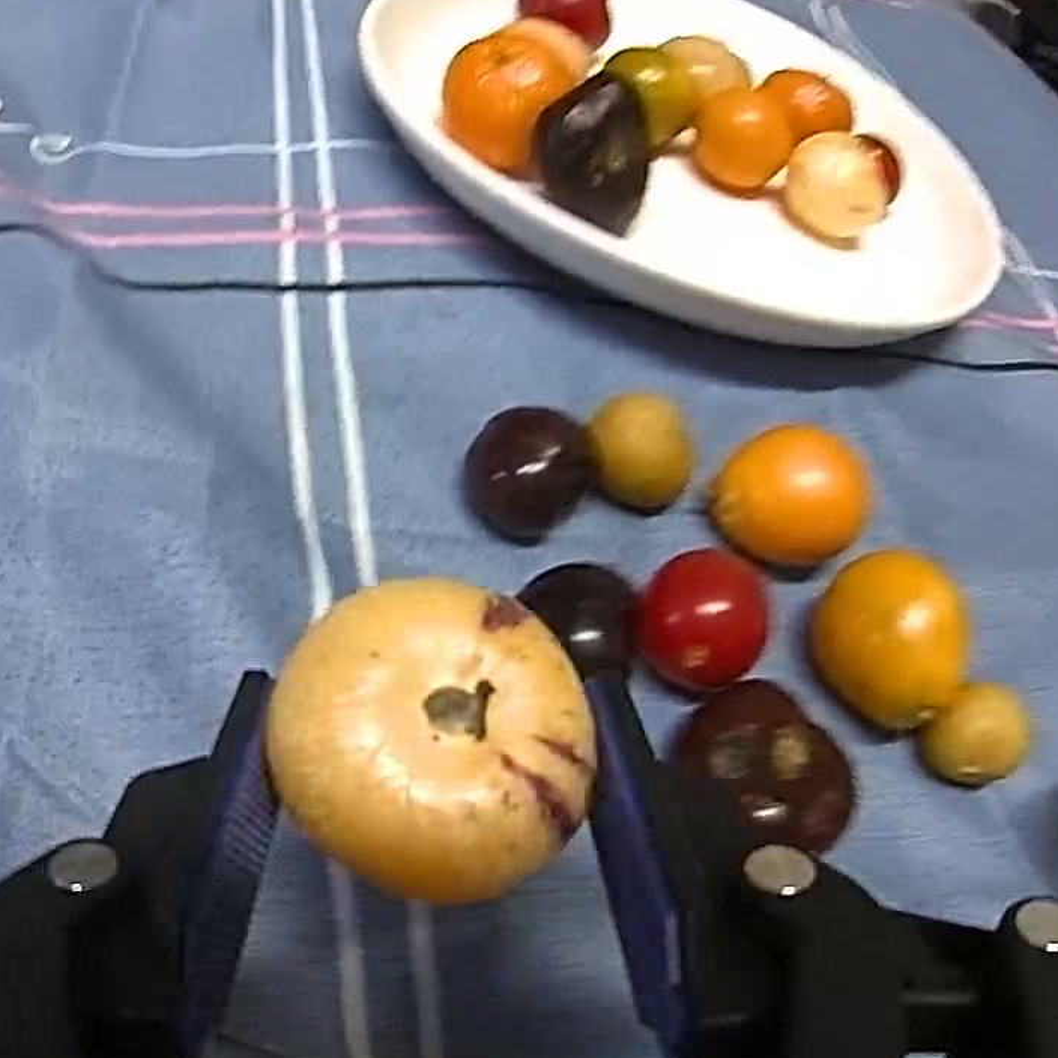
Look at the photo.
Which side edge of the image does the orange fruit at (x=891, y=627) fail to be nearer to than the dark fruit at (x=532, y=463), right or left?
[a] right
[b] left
b
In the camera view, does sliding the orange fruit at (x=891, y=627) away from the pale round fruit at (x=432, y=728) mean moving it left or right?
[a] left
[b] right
b
